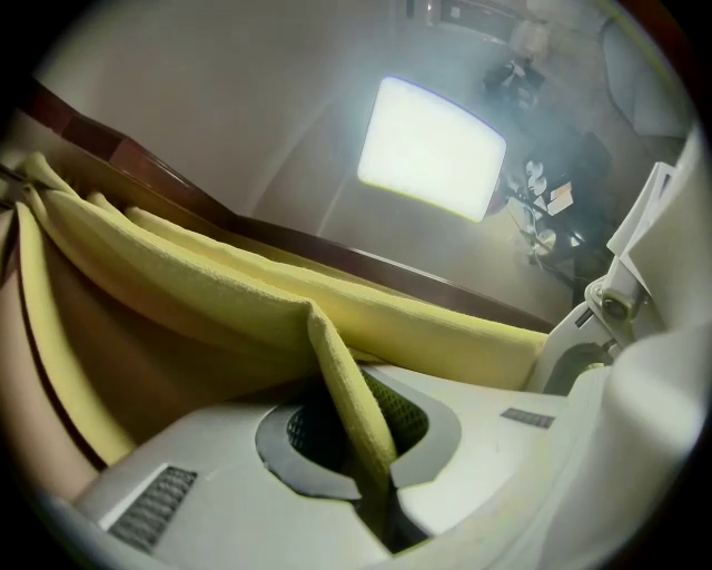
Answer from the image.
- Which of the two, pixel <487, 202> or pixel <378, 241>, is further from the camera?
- pixel <378, 241>
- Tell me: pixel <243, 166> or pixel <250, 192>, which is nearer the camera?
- pixel <243, 166>
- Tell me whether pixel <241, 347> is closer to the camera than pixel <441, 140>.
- yes
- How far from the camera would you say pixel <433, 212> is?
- around 38.4 inches
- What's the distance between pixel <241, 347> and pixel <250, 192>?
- around 52.2 inches
